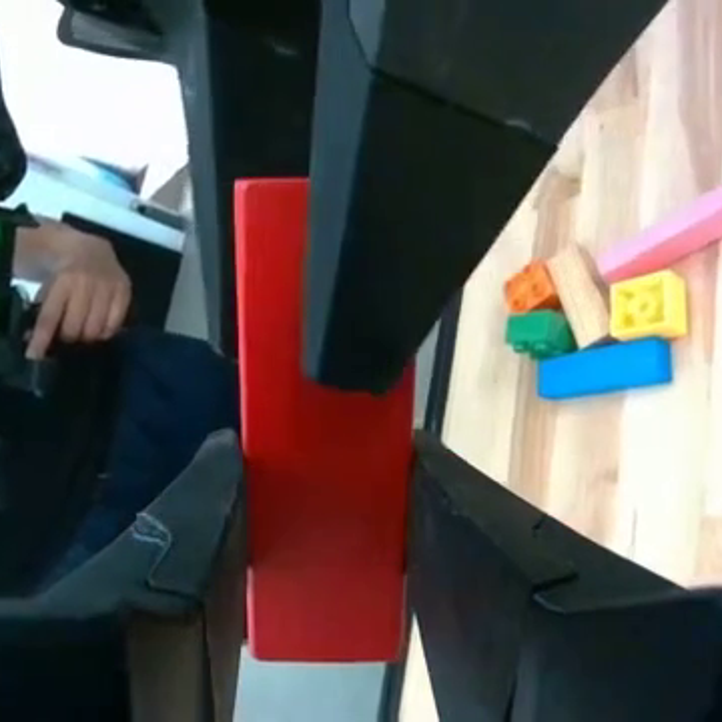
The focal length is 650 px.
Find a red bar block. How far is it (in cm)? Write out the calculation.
Location: (325, 434)
Edges: (243, 423), (412, 417)
Size in the image = √((412 - 243)² + (423 - 417)²) = 169 px
Real size ≈ 2.5 cm
Distance = focal length · real size / size in the image = 650 · 2.5 / 169 = 9.6 cm
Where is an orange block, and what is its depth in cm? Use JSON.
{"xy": [530, 289], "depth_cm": 42.9}
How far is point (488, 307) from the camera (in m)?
0.491
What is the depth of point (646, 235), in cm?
37.3
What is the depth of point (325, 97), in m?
0.072
